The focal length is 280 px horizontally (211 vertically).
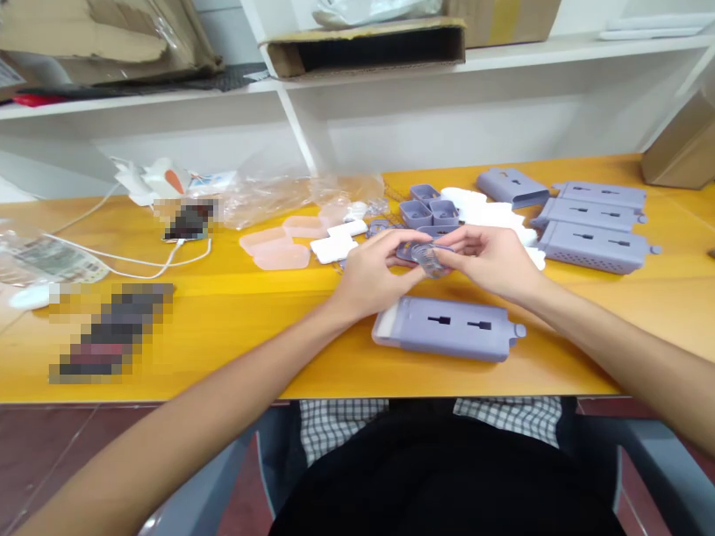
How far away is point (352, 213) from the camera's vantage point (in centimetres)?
47.8

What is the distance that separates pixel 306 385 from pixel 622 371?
0.294m

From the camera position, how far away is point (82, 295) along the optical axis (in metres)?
0.469

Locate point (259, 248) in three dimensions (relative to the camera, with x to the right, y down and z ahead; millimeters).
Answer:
(-149, -39, 451)

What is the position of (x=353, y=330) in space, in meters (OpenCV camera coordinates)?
(-0.004, 0.100, 0.341)

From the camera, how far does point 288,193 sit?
1.857ft

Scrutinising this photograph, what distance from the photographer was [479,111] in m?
0.752

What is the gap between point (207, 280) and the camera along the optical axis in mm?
457

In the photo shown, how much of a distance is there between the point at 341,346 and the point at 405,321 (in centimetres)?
8.6

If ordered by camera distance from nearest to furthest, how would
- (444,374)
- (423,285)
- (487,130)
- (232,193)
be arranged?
1. (444,374)
2. (423,285)
3. (232,193)
4. (487,130)

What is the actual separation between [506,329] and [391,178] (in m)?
0.457

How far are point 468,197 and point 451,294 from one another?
0.248 m

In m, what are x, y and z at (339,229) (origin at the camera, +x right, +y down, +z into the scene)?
(-0.027, -0.081, 0.457)

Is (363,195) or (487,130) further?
(487,130)

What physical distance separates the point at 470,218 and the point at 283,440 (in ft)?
1.804

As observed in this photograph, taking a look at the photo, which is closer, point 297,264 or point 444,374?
point 444,374

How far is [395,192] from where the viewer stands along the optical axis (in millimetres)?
549

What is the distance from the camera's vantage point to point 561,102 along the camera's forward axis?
0.693 m

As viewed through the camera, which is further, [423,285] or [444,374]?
[423,285]

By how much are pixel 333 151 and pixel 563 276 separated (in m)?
0.830

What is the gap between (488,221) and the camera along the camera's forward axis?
0.418 meters

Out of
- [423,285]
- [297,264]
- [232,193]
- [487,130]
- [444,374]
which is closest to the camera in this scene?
[444,374]

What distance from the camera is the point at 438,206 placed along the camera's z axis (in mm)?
481
